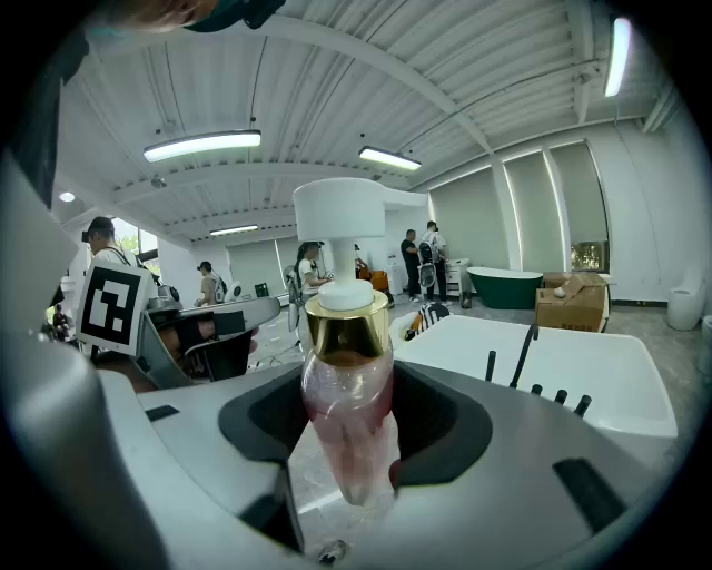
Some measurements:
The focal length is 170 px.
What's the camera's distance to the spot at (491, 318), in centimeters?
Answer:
196.9 cm.
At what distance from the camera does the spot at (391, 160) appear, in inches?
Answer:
79.7 in.
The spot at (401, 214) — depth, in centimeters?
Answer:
414.2 cm.
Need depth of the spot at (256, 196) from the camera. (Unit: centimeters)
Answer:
274.7 cm.
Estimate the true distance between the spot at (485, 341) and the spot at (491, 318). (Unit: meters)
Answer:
1.433 m.
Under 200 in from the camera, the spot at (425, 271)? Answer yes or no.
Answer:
Yes.
